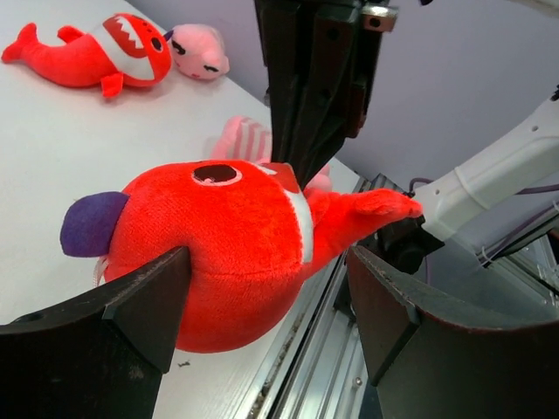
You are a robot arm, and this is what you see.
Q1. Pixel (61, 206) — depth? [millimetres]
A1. 389

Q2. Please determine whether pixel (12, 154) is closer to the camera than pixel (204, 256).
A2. no

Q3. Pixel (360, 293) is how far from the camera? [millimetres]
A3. 129

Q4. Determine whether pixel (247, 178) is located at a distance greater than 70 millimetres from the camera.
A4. yes

